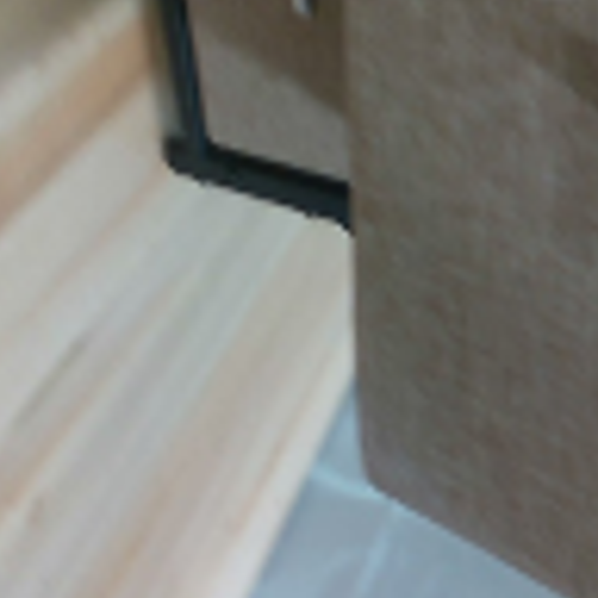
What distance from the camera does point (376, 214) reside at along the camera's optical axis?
0.784 ft

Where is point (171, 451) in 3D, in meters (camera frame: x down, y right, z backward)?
(0.084, -0.094, -0.573)

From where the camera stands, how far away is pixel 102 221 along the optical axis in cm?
47.4

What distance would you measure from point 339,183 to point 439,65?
24.8 centimetres

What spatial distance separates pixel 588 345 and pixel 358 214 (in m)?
0.075

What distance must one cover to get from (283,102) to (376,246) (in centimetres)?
22.8

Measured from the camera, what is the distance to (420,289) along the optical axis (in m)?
0.242

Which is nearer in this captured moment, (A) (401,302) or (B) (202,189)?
(A) (401,302)

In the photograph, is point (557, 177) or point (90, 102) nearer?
point (557, 177)

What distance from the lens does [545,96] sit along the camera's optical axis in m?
0.196

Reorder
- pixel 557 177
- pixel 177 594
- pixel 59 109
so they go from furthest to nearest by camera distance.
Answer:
1. pixel 177 594
2. pixel 59 109
3. pixel 557 177

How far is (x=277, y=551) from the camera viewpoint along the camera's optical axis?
0.752m

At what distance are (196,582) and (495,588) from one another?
0.912 ft

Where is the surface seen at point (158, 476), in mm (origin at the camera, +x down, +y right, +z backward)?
(96, -101, -563)

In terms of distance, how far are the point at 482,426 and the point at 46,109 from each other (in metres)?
0.283

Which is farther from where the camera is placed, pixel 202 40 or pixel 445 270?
pixel 202 40

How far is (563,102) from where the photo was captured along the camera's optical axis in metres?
0.194

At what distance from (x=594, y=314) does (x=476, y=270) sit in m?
0.034

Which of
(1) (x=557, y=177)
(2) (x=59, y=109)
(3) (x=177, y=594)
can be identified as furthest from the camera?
(3) (x=177, y=594)

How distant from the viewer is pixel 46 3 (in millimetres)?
411

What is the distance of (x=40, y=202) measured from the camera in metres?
0.429

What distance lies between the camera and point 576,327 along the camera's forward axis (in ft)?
0.714

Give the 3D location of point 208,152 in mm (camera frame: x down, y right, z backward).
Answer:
(-71, -59, -502)
